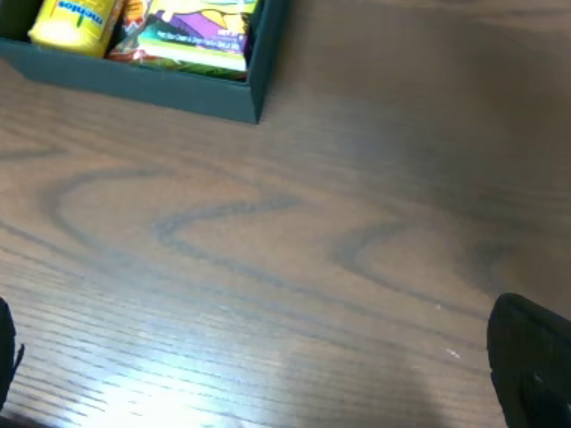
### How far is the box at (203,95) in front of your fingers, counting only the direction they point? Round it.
Close to 27 centimeters.

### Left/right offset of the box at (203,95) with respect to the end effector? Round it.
Best guess: 3 centimeters left.

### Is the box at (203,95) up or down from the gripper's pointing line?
You'd move down.

